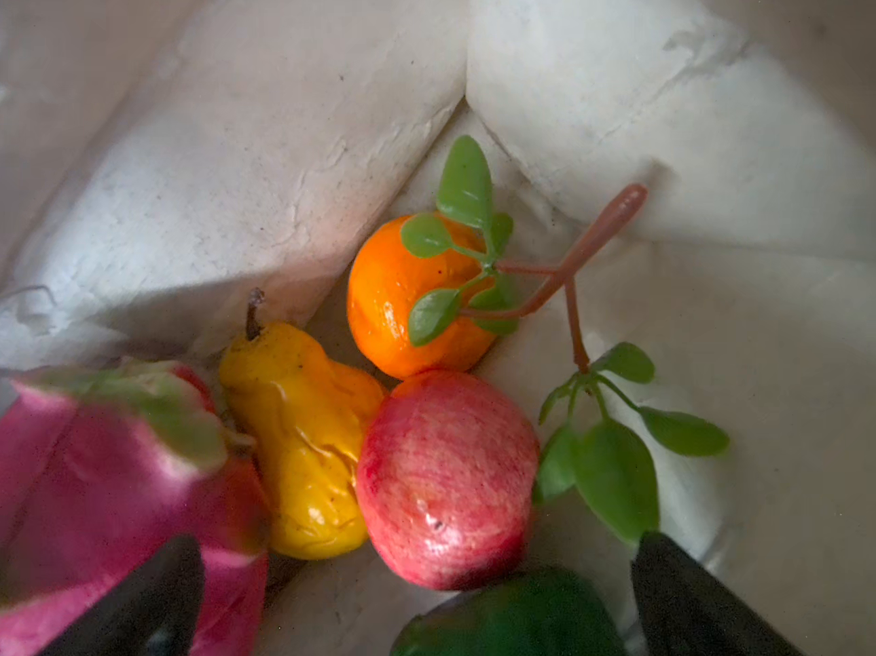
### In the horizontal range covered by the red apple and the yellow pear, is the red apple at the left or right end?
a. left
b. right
b

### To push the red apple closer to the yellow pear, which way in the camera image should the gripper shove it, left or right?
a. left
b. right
a

